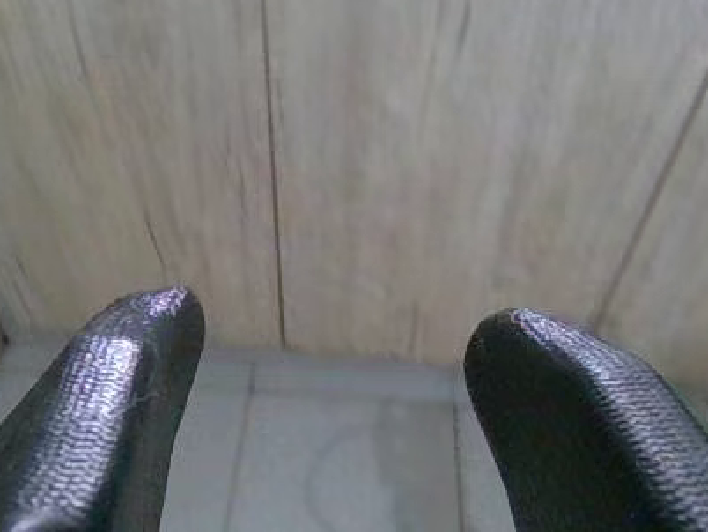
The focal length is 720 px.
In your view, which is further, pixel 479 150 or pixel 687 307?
pixel 687 307

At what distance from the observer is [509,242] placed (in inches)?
31.77

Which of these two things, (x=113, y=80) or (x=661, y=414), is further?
(x=113, y=80)

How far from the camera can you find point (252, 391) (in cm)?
96.2

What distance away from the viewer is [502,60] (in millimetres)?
634

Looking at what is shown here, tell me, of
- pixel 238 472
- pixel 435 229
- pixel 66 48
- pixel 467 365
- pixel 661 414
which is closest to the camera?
pixel 661 414

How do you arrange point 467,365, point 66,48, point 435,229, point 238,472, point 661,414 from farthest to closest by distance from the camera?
point 238,472, point 435,229, point 66,48, point 467,365, point 661,414

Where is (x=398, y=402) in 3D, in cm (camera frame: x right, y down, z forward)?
(5.7, 18.0, 95.9)

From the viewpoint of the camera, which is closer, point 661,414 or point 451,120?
point 661,414

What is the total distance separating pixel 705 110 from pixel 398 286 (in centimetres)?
37.2

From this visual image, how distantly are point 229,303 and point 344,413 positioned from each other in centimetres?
20.6

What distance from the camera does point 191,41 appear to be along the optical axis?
2.094 feet

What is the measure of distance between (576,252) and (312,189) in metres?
0.30

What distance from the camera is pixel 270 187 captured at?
0.77 m

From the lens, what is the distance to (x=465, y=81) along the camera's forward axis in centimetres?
65.3

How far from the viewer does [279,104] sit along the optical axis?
0.69 m

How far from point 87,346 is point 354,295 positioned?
2.688 feet

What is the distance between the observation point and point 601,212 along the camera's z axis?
76.3 centimetres

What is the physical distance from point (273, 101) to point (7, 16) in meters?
0.26

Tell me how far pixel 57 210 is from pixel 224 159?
230 mm

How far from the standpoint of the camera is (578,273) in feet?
2.76

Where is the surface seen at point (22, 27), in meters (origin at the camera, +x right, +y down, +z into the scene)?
(-0.308, -0.221, 0.637)

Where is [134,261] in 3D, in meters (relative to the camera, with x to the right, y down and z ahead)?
(-0.273, -0.005, 0.875)
